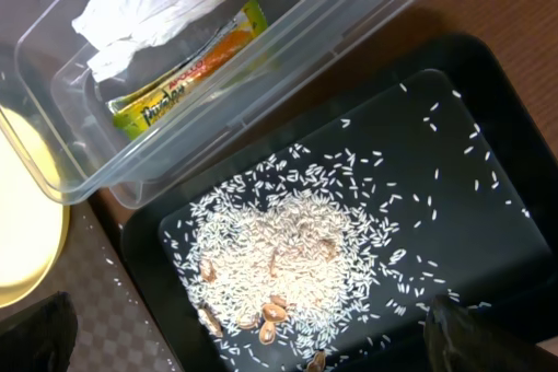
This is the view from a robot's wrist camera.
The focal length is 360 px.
(1) Gripper needs to go left or right to reach the black tray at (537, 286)? Format: JSON
Solution: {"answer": "right"}
(2) What's the forward offset of the black tray from the fingertips along the tool axis? In cm, please. Format: JSON
Solution: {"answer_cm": 11.7}
